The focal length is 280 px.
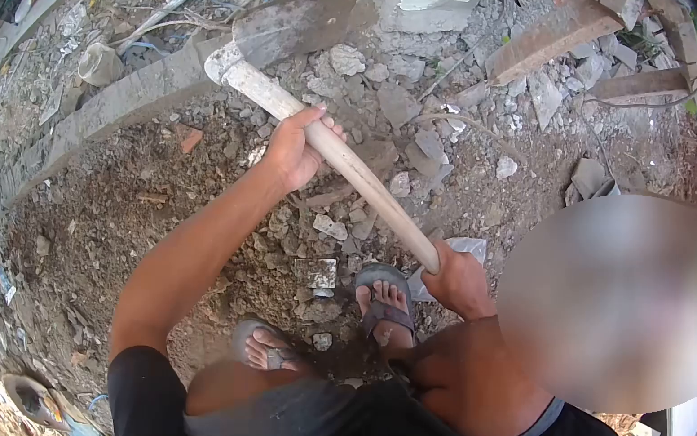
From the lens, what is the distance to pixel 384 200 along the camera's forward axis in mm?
376

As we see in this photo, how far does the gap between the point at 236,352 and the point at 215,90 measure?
0.592 meters

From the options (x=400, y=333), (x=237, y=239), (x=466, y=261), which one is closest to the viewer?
(x=237, y=239)

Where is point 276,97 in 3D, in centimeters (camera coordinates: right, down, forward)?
(-9.9, -16.9, 35.0)

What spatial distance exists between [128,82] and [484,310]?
843 mm

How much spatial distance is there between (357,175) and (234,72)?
23.9cm

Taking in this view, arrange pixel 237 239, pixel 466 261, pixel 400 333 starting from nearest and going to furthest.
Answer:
pixel 237 239 → pixel 466 261 → pixel 400 333

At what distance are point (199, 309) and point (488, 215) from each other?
2.264ft

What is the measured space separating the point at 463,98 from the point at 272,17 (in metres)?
0.401

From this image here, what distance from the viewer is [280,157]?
327mm

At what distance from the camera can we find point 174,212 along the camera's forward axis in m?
0.529

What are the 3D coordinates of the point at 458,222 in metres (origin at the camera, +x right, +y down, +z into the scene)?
(0.244, 0.007, 0.580)

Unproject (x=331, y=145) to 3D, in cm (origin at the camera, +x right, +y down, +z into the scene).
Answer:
(-2.2, -9.8, 36.8)

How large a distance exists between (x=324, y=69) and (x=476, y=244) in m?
0.482

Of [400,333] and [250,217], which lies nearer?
[250,217]

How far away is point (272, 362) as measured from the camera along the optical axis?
0.493m

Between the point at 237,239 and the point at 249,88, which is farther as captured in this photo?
the point at 249,88

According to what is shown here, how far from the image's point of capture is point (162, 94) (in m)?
0.453

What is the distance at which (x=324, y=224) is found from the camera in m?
0.496

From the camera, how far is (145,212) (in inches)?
20.21

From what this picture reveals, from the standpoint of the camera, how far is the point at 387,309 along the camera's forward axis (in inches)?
21.17

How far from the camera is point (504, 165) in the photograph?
0.558m

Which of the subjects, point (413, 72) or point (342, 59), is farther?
point (413, 72)
